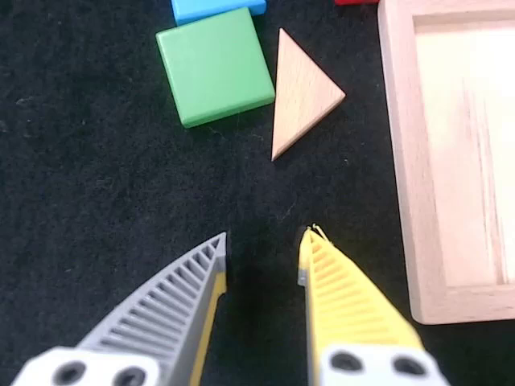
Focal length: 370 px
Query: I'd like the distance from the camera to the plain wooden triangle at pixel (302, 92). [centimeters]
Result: 13cm
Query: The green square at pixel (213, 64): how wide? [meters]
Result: 0.04m
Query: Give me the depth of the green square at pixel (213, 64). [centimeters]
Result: 13cm
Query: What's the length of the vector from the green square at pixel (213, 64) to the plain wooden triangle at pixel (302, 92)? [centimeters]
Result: 3cm
